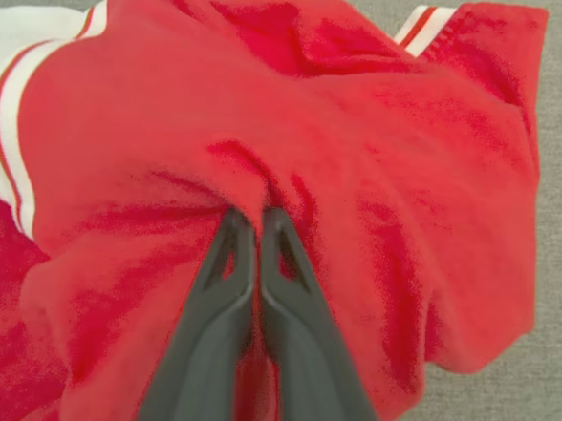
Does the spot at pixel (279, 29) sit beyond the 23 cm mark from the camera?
no
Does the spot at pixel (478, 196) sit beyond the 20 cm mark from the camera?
no
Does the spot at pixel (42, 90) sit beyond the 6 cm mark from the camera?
yes
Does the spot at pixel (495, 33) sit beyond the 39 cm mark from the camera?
no
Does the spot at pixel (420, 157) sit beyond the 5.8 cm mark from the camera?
yes
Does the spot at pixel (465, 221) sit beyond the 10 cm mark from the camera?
yes
